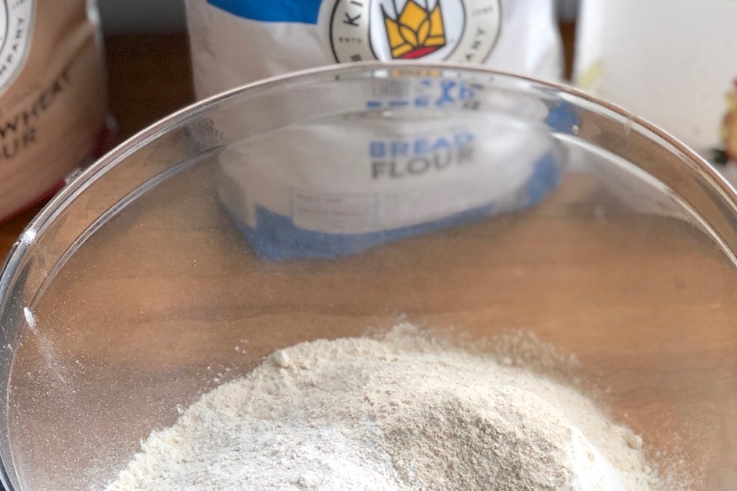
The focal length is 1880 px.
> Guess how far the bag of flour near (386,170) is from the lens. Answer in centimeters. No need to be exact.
Approximately 74 centimeters.
